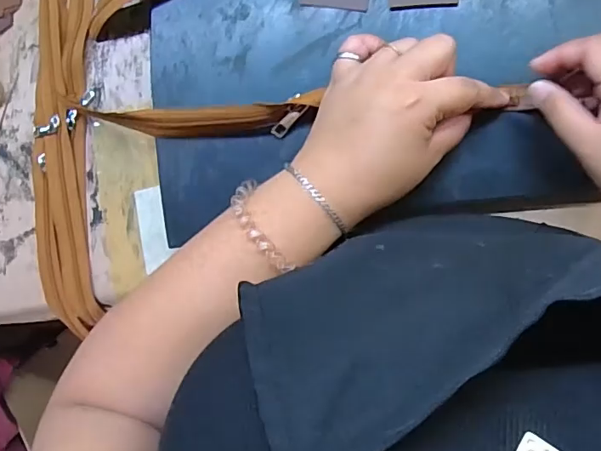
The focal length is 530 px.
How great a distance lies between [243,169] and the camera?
38.7cm

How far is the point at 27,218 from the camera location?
44.6 cm

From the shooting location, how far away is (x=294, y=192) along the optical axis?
324mm

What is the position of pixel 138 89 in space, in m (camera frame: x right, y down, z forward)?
(-0.142, -0.115, 0.417)

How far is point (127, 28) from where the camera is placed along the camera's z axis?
418 mm

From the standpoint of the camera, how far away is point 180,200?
1.297ft

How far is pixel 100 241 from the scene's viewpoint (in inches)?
17.08

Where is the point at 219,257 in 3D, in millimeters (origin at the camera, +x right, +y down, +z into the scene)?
(-48, 17, 307)

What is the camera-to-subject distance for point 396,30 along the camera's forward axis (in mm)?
359

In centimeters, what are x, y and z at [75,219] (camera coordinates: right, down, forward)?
(-20.1, -1.3, 43.2)

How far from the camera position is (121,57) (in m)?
0.419

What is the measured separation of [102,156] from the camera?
429 mm
